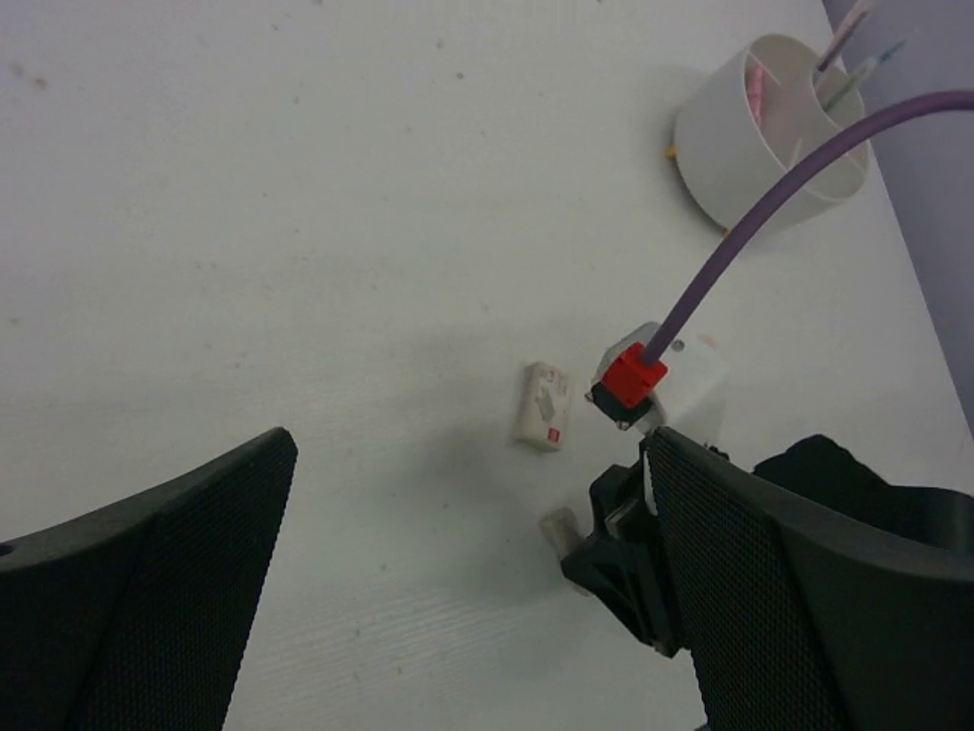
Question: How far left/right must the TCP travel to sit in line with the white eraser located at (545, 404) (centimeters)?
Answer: right: 4.1 centimeters

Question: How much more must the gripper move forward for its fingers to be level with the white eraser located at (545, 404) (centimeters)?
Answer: 16.1 centimeters

